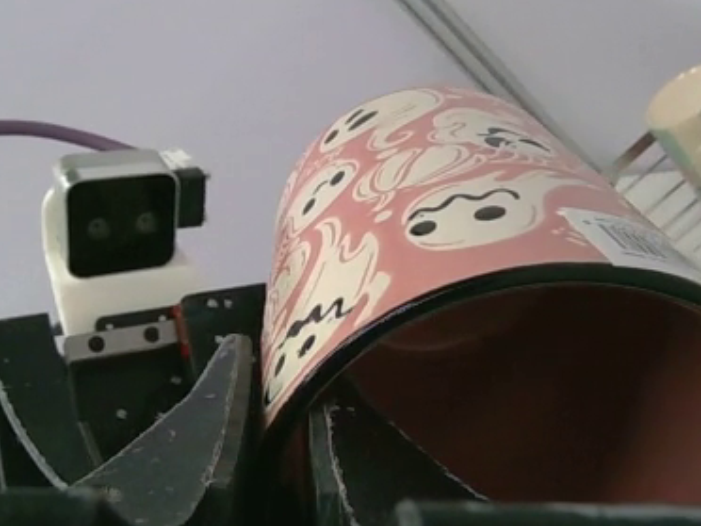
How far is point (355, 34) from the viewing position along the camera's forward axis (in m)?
0.852

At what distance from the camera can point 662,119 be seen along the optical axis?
0.635m

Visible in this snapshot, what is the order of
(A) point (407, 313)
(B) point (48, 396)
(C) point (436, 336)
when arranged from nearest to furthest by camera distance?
(A) point (407, 313), (C) point (436, 336), (B) point (48, 396)

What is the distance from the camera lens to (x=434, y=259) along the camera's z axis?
0.104 meters

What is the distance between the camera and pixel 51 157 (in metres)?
0.718

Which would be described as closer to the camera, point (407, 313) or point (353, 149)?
point (407, 313)

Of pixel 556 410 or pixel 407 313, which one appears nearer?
pixel 407 313

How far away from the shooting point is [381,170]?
0.455ft

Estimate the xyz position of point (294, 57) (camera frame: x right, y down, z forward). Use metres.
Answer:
(-0.063, -0.230, 0.821)

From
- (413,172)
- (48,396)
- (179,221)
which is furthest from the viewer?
(179,221)

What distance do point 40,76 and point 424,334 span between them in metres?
0.650

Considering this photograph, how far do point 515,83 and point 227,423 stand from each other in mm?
883

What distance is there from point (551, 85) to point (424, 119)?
781 mm

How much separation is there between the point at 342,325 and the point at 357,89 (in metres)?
0.779

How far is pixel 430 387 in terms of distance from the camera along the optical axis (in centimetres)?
17.8

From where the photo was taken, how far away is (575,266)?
0.097 metres

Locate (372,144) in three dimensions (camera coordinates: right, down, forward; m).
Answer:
(0.004, -0.025, 0.154)

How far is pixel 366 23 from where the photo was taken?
2.811ft

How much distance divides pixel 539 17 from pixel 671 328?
0.728 meters

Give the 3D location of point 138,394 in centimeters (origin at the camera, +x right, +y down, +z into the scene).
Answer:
(-7.6, 4.7, 26.1)

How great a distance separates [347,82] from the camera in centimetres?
84.9

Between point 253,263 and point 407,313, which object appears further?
point 253,263

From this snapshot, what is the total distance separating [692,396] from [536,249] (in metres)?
0.060
